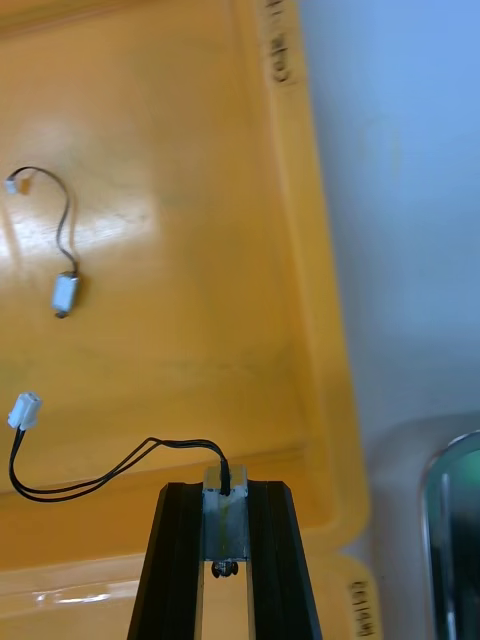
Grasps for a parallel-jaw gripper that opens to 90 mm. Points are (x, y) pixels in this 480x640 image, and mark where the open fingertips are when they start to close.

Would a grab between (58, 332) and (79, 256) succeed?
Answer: Yes

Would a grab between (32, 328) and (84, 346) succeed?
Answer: No

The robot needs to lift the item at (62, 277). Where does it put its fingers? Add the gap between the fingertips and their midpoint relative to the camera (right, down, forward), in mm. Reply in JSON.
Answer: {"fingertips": [[42, 286], [95, 304]], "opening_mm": 33, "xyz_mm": [-96, -9, 234]}

